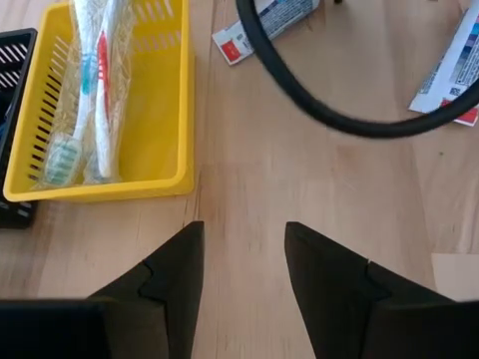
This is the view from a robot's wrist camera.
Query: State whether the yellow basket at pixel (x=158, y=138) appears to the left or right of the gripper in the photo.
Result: Left.
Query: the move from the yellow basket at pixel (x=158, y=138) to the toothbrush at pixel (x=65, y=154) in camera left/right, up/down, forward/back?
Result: Left 2.2in, then down 0.6in, then back 1.4in.
